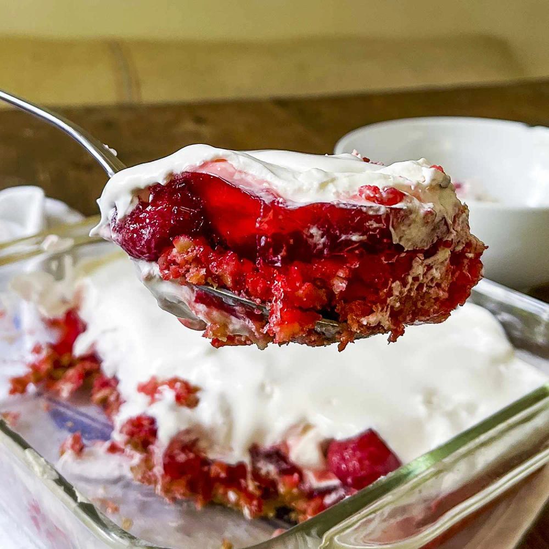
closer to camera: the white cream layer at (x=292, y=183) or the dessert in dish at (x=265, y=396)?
white cream layer
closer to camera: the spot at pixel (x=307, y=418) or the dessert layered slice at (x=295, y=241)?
dessert layered slice at (x=295, y=241)
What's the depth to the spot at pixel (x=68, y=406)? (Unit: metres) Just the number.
0.319
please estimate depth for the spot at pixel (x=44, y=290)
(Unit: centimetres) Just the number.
34.6
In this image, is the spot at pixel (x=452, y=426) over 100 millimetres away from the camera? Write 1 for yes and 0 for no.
1
